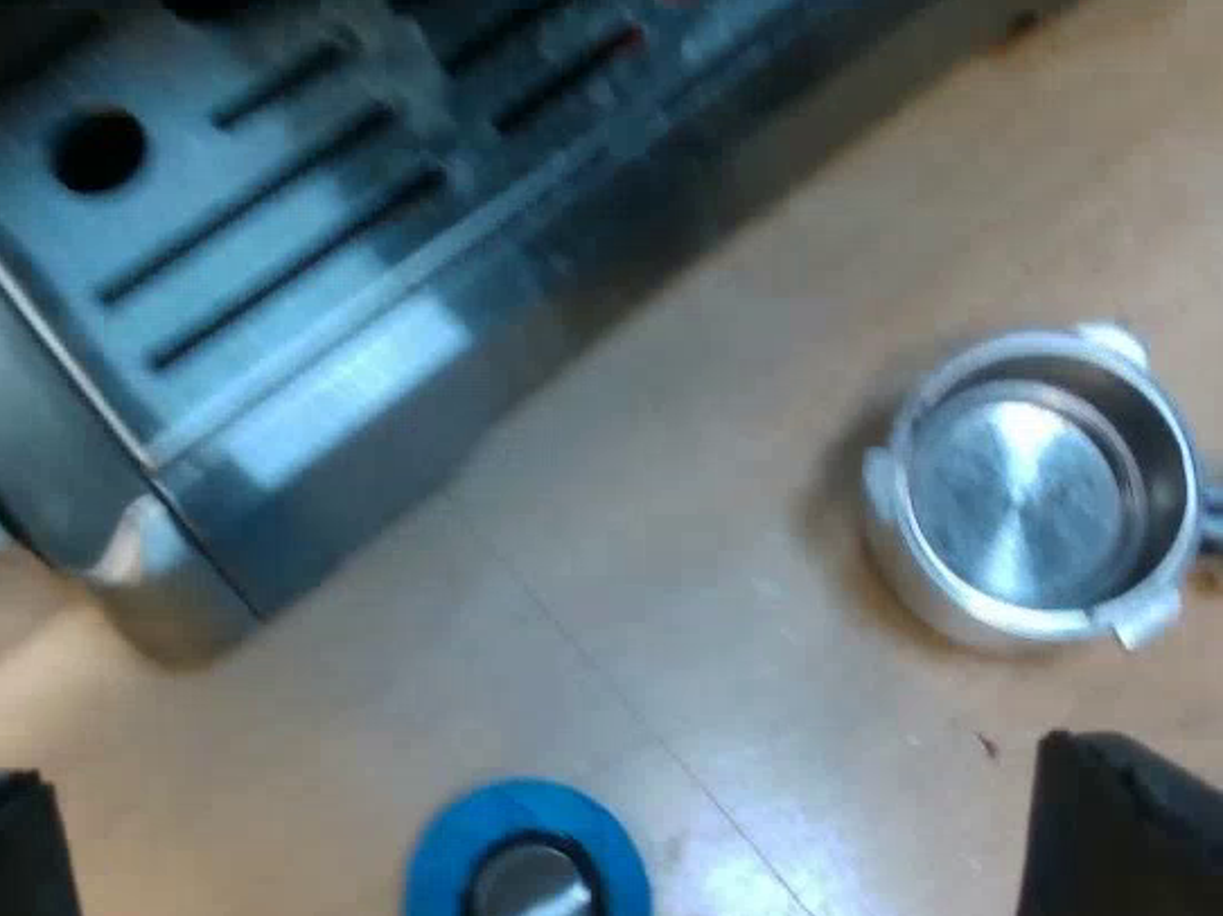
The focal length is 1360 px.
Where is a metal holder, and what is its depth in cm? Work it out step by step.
Location: (1034, 515)
Edge pixels: (959, 352), (1105, 634)
Apparent span = sqrt((1105 - 959)^2 + (634 - 352)^2) = 318 px
True span: about 6.3 cm
Depth = focal length * true span / apparent span = 1360 * 6.3 / 318 = 26.9 cm
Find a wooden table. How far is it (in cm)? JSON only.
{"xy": [727, 650], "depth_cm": 29.9}
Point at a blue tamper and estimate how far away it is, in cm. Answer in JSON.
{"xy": [529, 910], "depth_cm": 28.2}
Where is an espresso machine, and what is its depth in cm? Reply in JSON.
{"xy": [298, 265], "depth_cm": 25.5}
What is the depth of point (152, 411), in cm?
24.6
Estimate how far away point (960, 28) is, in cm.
29.5
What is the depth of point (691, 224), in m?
0.282
